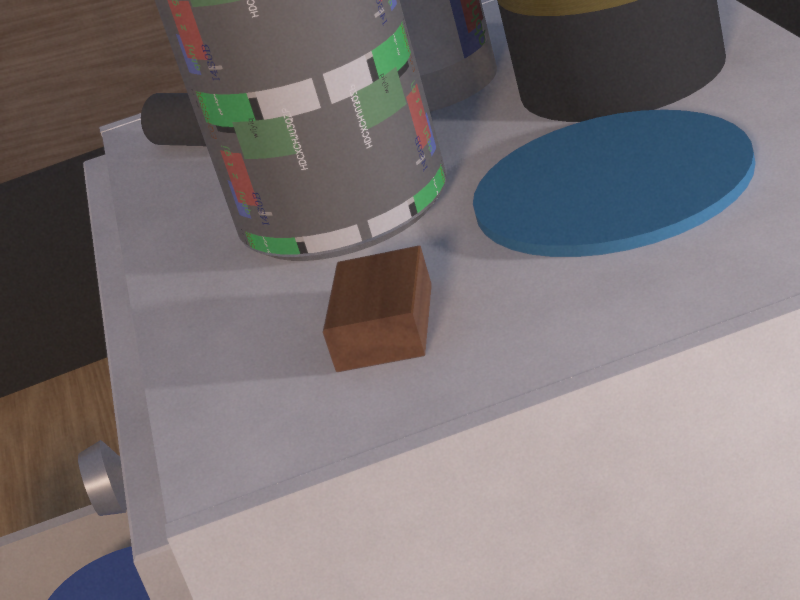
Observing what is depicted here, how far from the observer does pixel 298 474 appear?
38.0cm

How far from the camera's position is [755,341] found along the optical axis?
1.267ft

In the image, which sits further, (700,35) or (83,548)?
(83,548)

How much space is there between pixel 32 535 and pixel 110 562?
5.4 cm

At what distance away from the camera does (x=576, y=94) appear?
20.29 inches

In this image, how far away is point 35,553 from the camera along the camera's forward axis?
707 mm

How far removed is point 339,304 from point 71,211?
64.5 cm

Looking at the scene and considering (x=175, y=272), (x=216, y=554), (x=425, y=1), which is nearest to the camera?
(x=216, y=554)

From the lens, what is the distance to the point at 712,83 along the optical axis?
1.707ft

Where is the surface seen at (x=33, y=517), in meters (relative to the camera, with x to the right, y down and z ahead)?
(-0.228, 0.135, 0.925)

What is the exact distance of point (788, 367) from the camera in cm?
39.2

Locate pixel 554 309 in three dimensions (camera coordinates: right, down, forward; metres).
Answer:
(0.043, 0.003, 0.417)

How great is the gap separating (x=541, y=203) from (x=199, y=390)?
0.402 feet

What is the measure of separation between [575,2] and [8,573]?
39.8 cm

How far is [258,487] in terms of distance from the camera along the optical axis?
38.0 cm

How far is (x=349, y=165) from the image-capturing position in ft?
1.51

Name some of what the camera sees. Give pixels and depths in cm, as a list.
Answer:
- coaster [614, 183]: 46.5 cm

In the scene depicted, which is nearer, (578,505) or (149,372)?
(578,505)
